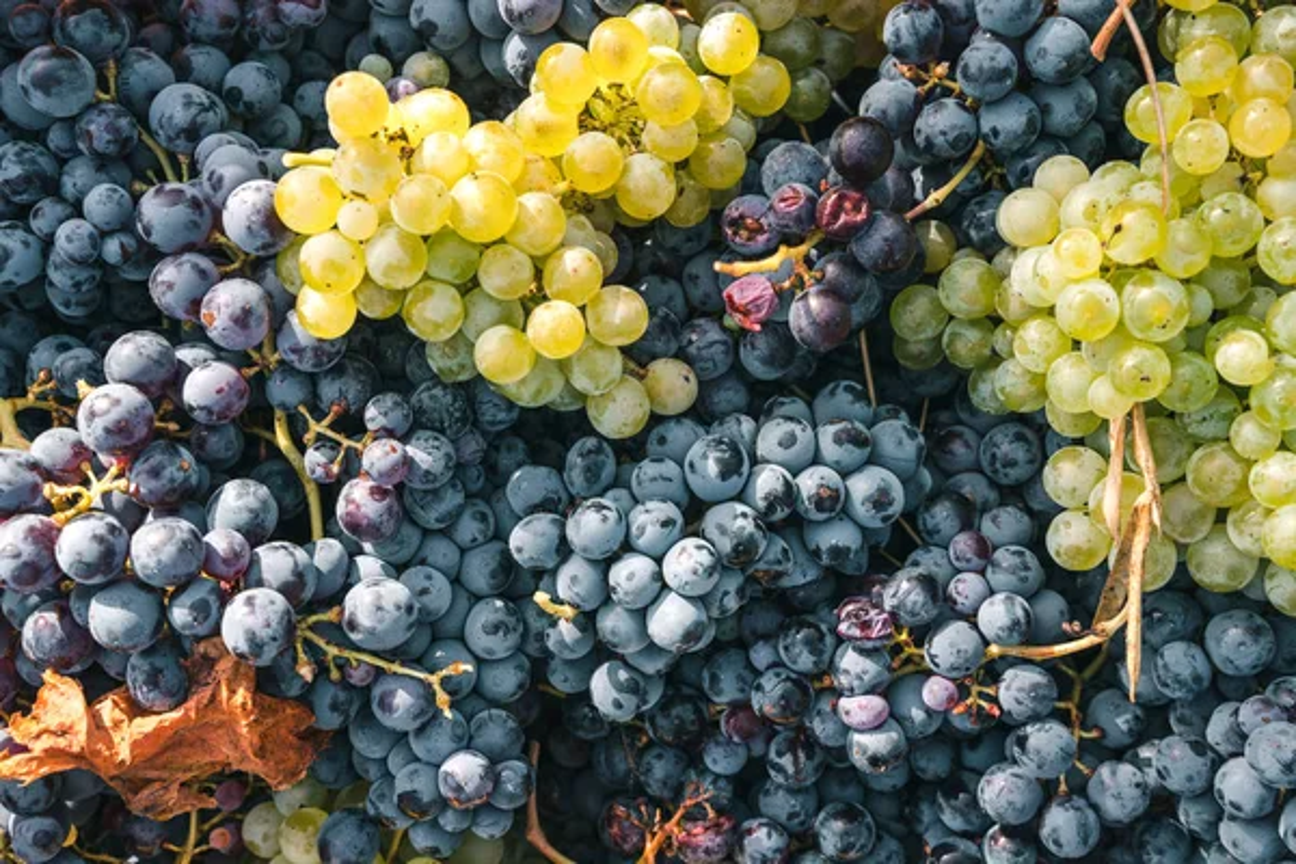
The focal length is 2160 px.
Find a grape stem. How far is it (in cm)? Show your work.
Position in the image: (368, 657)
Edge pixels: (297, 638), (471, 670)
Size in pixels = √((471 - 297)² + (670 - 638)²) = 177 px
Physical size ≈ 3.8 cm
Depth = focal length × physical size / size in pixels = 2160 × 3.8 / 177 = 46.4 cm
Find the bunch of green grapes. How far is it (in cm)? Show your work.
Position in the image: (469, 255)
Edge pixels: (318, 152), (685, 407)
Size in pixels = √((685 - 318)² + (407 - 152)²) = 447 px
Physical size ≈ 9.5 cm
Depth = focal length × physical size / size in pixels = 2160 × 9.5 / 447 = 45.9 cm
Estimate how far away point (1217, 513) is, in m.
0.473
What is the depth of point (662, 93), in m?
0.456
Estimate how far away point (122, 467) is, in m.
0.460
